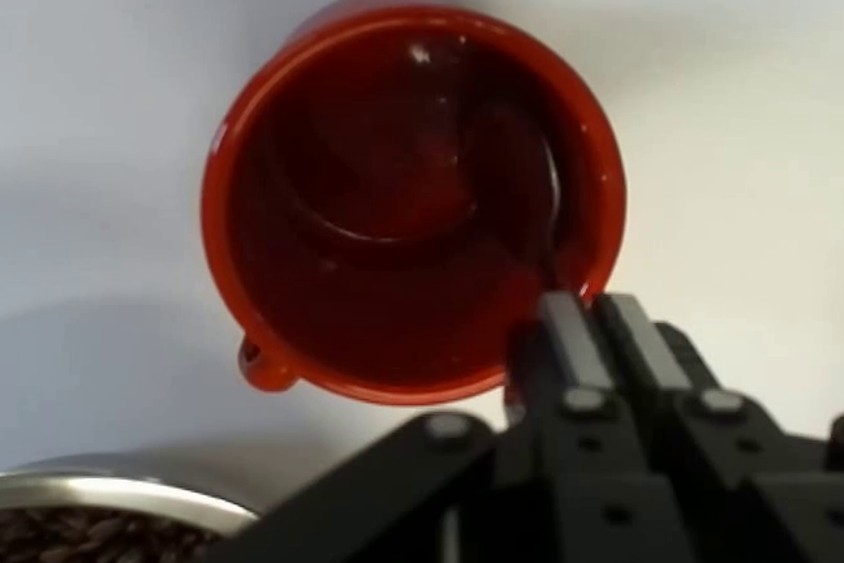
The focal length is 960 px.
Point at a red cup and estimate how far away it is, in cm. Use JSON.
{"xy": [375, 287], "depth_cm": 26.4}
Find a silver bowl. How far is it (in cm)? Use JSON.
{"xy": [85, 480], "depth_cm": 23.7}
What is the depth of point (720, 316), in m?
0.324
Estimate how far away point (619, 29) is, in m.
0.283
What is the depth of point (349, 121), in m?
0.274
